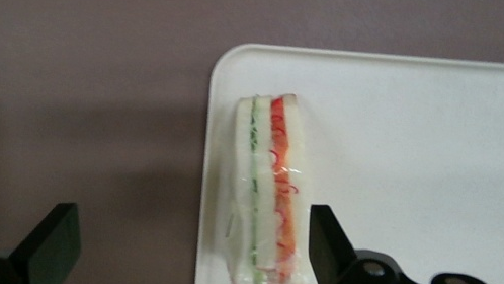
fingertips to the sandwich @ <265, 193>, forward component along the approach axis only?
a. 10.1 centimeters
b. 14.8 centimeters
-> a
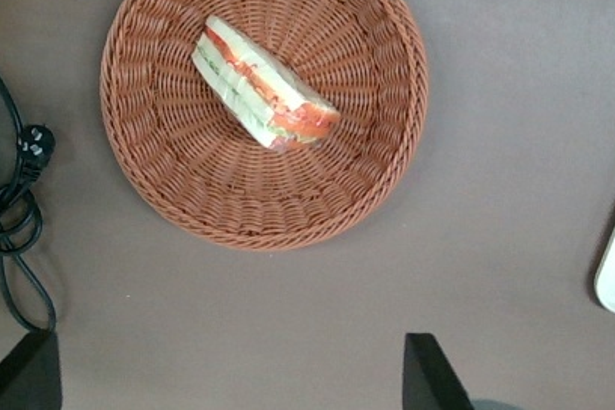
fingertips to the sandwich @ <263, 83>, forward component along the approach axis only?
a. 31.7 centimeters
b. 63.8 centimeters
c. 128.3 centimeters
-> a
